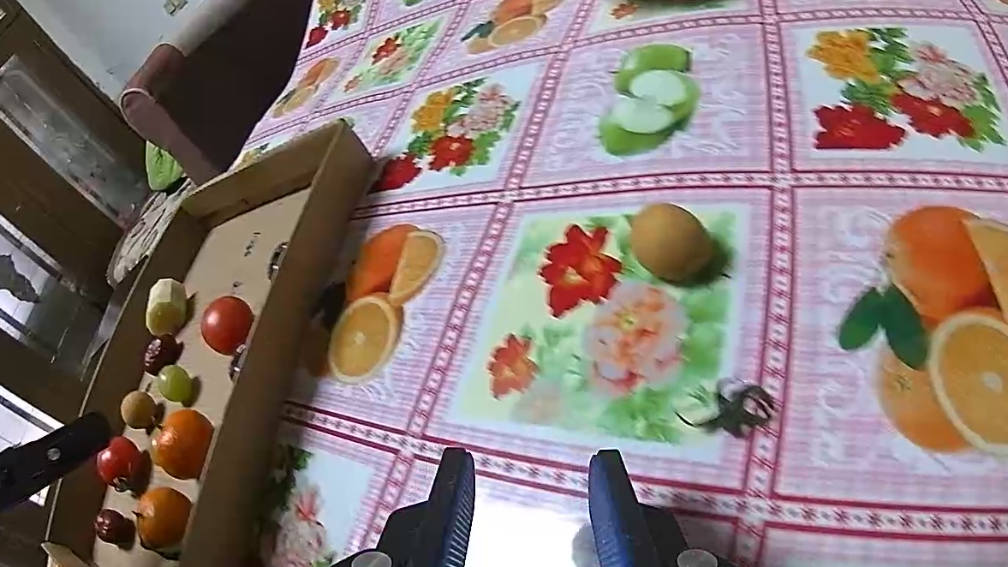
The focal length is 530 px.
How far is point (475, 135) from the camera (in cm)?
27.8
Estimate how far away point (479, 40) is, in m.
0.35
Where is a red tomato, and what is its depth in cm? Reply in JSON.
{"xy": [227, 320], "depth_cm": 24.7}
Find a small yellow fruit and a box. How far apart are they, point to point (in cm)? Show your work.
Small yellow fruit: at (670, 239), depth: about 16.2 cm
Box: at (217, 228), depth: about 38.2 cm
Offset across the image: about 30.7 cm
Depth offset = 38.2 - 16.2 = 22.0 cm
Straight-line distance = sqrt(offset across the image^2 + depth offset^2) = sqrt(30.7^2 + 22.0^2) = 37.8 cm
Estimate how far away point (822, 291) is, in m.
0.15
